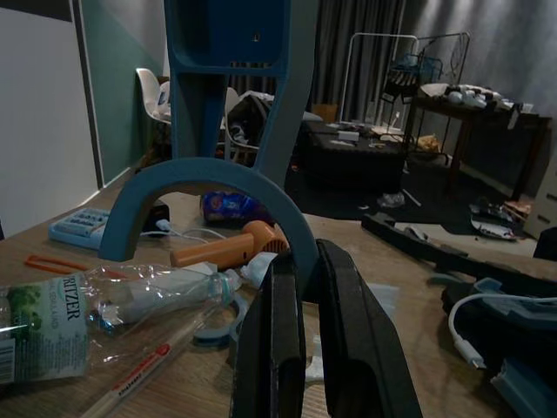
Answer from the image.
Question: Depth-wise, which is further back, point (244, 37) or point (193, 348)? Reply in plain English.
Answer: That would be point (193, 348).

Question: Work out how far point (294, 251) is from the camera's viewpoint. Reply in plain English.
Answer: 9.8 cm from the camera.

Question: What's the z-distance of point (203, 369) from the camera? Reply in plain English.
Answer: About 26.8 cm.

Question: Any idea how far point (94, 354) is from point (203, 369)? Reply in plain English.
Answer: It's about 8.3 cm.

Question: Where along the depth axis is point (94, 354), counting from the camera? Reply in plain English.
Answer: The depth is 26.8 cm.

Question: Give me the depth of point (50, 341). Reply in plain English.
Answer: Approximately 22.2 cm.

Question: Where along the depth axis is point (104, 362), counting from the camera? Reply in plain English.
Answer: Depth: 26.5 cm.

